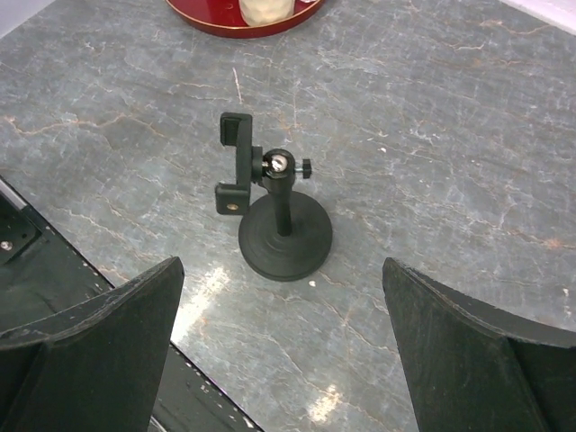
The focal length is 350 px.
checking depth order, the surface at column 14, row 167 or the surface at column 527, row 382 nearer the camera?
Answer: the surface at column 527, row 382
Distance from camera to the surface at column 341, row 332: does it exceed 20 in? True or false?
Answer: false
Is the separation between the surface at column 301, row 139 and the camera under 9 in? True or false?
Answer: false
